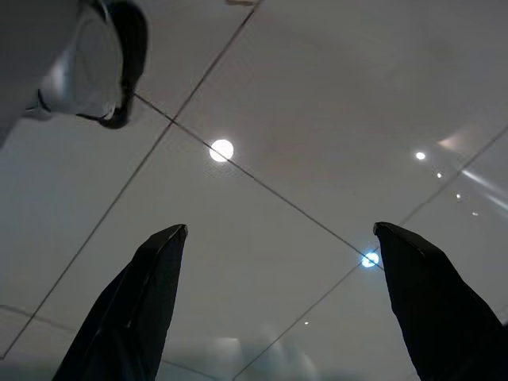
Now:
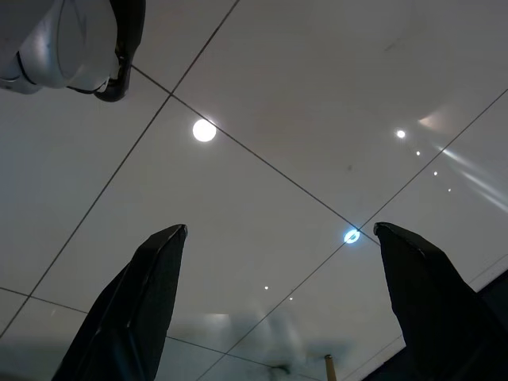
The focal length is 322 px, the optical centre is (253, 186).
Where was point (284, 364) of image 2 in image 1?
out of view
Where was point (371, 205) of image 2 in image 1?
hidden
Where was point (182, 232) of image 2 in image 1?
on the gripper
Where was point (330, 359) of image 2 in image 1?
out of view
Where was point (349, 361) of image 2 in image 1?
out of view
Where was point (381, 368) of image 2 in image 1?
out of view
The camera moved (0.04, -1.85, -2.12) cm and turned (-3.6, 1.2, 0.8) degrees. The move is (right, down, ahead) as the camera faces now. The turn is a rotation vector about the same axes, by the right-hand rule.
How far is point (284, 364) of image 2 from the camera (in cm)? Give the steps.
In image 1: out of view, so can't triangulate
Depth by eye ≈ 93.9 cm
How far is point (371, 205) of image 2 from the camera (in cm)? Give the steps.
In image 1: hidden, so can't triangulate
Depth by eye ≈ 74.3 cm
